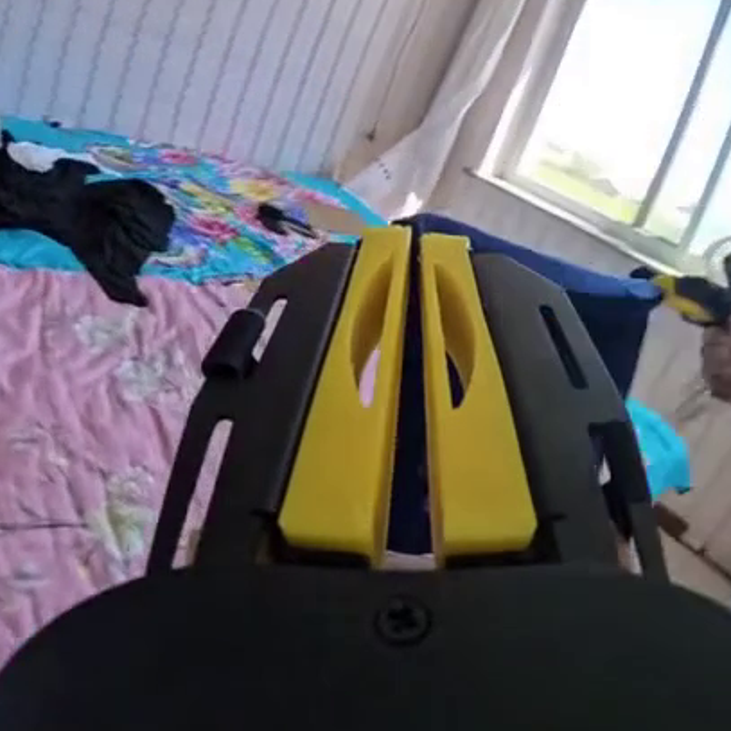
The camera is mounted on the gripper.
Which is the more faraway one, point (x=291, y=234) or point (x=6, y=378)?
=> point (x=291, y=234)
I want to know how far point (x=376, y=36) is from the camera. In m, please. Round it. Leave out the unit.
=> 2.1
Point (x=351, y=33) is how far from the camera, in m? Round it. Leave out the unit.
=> 2.1
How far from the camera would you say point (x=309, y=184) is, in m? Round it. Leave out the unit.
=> 2.3
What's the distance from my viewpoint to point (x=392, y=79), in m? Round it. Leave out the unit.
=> 2.3
